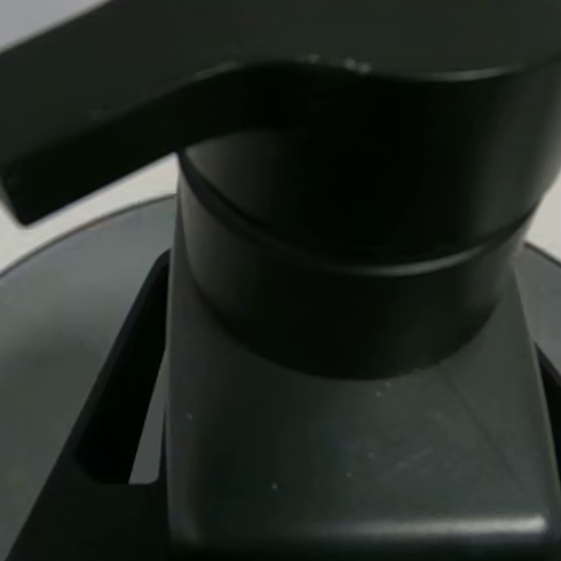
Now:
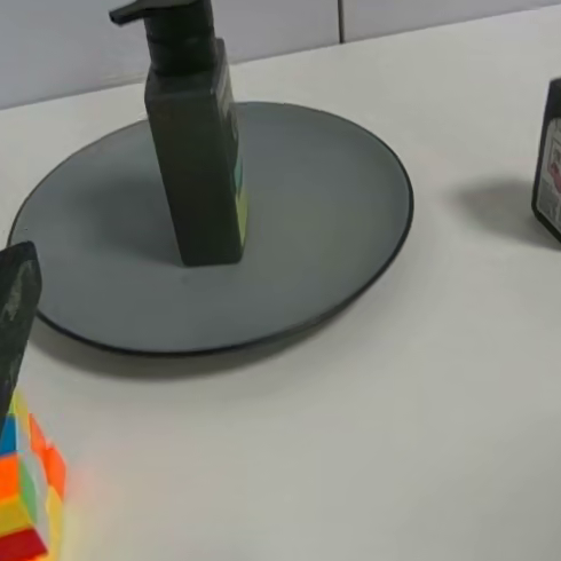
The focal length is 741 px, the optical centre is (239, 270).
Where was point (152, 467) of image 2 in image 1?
out of view
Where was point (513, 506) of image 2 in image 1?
out of view
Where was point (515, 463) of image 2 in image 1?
out of view
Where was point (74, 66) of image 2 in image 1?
out of view
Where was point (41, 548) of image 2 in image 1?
out of view
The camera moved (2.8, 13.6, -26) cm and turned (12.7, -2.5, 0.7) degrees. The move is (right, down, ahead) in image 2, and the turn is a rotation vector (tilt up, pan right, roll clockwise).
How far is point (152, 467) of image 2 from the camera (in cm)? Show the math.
In image 1: out of view, so can't triangulate
Estimated depth ≈ 31.9 cm
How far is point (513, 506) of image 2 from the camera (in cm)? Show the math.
In image 1: out of view, so can't triangulate
Estimated depth ≈ 28.2 cm
